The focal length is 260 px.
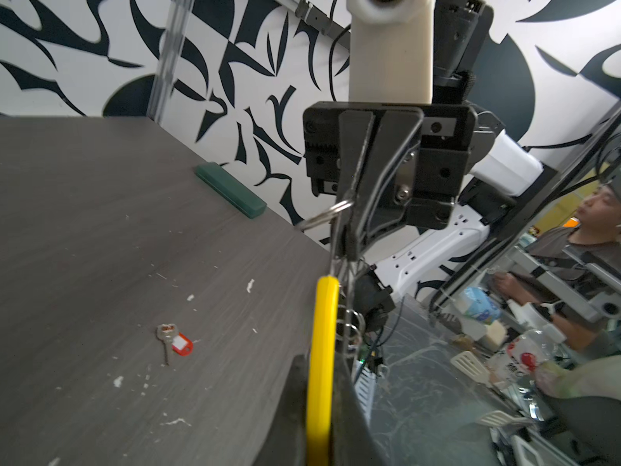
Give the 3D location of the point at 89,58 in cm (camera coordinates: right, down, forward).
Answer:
(-50.4, -37.2, 58.9)

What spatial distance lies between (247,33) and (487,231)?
71.8 centimetres

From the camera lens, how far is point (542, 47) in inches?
20.55

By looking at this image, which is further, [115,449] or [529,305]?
[529,305]

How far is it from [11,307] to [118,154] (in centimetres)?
38.6

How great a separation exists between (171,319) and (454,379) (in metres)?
0.613

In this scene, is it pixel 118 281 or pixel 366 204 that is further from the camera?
pixel 118 281

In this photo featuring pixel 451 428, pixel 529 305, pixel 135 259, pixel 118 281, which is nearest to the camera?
pixel 118 281

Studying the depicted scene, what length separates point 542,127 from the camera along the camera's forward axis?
1.866ft

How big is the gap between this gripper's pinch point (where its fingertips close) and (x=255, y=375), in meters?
0.335

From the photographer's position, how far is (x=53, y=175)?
456 mm

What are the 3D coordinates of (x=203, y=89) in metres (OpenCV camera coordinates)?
(-0.317, -0.399, 0.764)

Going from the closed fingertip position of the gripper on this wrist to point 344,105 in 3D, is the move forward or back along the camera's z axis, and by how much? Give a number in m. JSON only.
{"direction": "forward", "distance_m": 0.055}

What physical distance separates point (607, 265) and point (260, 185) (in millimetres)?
797

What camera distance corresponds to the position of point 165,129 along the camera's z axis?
0.776 metres

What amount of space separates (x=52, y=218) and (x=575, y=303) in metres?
1.031

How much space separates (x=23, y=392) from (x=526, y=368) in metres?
0.887

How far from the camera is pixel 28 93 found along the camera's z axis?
531 millimetres

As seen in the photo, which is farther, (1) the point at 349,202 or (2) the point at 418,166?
(2) the point at 418,166

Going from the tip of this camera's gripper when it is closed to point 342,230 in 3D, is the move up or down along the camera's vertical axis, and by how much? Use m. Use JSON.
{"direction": "up", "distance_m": 0.049}

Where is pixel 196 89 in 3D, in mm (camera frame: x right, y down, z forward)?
(-338, -402, 770)

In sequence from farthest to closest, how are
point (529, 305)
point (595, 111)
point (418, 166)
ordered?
point (529, 305) > point (595, 111) > point (418, 166)

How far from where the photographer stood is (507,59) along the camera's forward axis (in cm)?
54.5

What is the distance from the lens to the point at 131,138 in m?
0.659

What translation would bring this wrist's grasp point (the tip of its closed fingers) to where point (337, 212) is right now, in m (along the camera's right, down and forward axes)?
(0.011, -0.056, 0.015)

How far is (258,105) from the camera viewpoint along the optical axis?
73.5 cm

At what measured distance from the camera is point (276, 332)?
0.460 m
